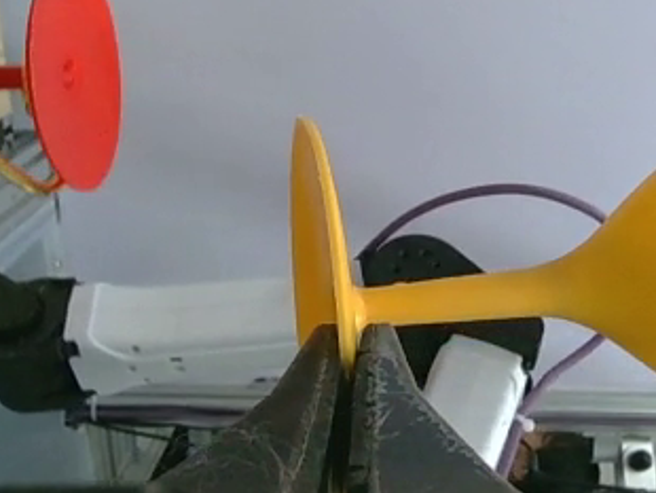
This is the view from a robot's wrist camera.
The distance from the camera to pixel (487,174) is 81.7 cm.
The scene depth at pixel (415,369) is 55.0 cm.
Subtracting the depth of pixel (591,45) from that of pixel (132,233) gives 14.2 cm.
Relative to the camera, pixel (553,227) sits at a depth of 83.5 cm.
